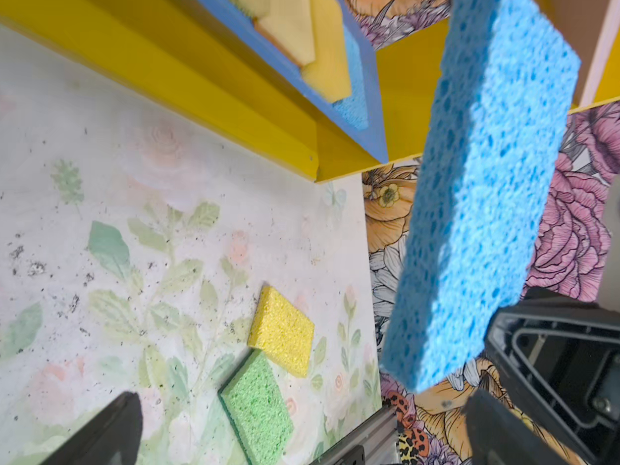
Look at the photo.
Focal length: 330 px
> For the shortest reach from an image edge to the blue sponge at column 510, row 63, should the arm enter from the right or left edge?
right
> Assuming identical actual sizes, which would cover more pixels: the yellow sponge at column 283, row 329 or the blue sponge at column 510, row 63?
the blue sponge
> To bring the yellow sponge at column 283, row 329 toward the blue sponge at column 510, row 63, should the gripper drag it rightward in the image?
yes
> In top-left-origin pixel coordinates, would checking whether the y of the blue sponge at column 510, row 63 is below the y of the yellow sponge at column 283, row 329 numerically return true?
yes
